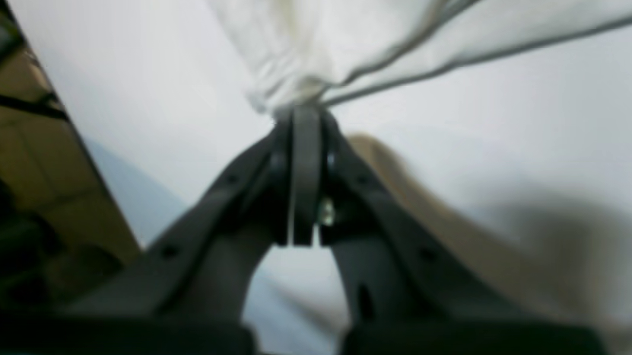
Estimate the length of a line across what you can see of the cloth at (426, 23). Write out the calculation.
True span: about 13.1 cm
Edge pixels: (221, 23), (628, 23)
Span in pixels = 628 - 221 = 407 px
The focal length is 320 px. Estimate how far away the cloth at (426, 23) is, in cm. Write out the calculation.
Depth = focal length * true span / span in pixels = 320 * 13.1 / 407 = 10.3 cm
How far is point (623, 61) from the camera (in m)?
0.090
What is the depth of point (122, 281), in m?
0.057
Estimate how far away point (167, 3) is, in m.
0.161
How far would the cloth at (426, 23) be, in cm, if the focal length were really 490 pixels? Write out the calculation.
Depth = focal length * true span / span in pixels = 490 * 13.1 / 407 = 15.8 cm
